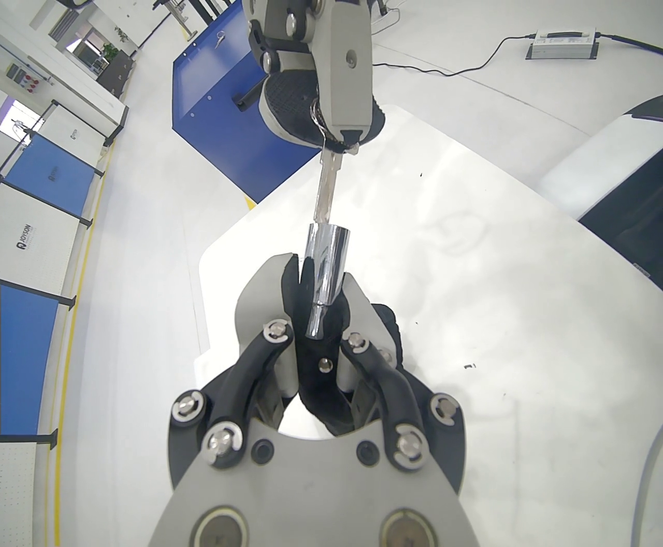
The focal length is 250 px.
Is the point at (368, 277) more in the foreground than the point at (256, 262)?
Yes
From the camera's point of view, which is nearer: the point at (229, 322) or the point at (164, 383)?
The point at (229, 322)
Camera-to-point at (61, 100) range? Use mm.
3950mm
